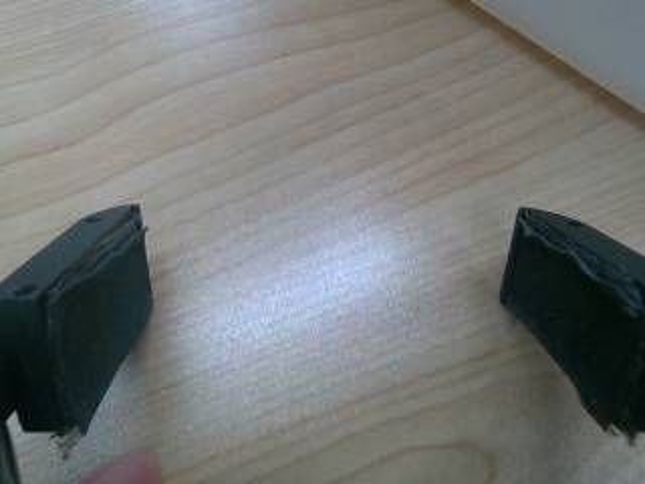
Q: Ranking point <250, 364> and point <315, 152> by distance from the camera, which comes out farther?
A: point <315, 152>
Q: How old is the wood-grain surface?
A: Can't tell from the photo
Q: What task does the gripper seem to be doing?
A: None clear; it's open and holding nothing
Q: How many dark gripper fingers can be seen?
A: There are two dark gripper fingers.
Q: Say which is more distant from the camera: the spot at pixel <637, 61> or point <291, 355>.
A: spot at pixel <637, 61>
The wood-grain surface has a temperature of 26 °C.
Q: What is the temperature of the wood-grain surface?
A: The wood-grain surface is at 26 °C.
